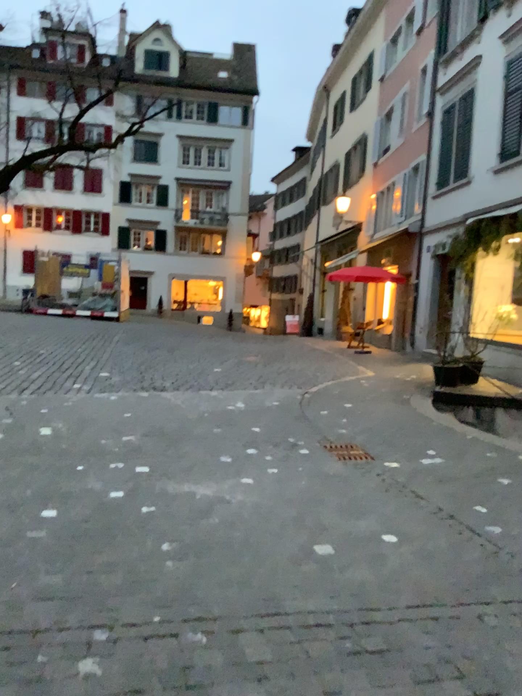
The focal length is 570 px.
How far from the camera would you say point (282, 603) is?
2561mm

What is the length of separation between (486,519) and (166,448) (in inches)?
103

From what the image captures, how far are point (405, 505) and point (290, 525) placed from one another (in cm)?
98

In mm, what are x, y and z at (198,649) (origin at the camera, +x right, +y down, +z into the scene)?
(-233, 1174, 2166)

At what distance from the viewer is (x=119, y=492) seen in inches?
151

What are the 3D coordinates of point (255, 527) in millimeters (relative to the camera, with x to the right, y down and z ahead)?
(-26, 1124, 3430)

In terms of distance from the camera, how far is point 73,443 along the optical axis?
4.82 metres

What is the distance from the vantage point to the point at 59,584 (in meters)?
2.56

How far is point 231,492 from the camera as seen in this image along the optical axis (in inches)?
159

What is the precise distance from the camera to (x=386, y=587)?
280 centimetres

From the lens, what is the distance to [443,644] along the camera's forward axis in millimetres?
2350

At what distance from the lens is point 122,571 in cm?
273

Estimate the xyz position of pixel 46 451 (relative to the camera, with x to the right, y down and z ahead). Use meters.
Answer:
(-1.70, 0.88, 4.54)

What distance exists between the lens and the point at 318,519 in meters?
3.66

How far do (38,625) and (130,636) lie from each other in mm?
371

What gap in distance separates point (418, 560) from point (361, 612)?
28.7 inches
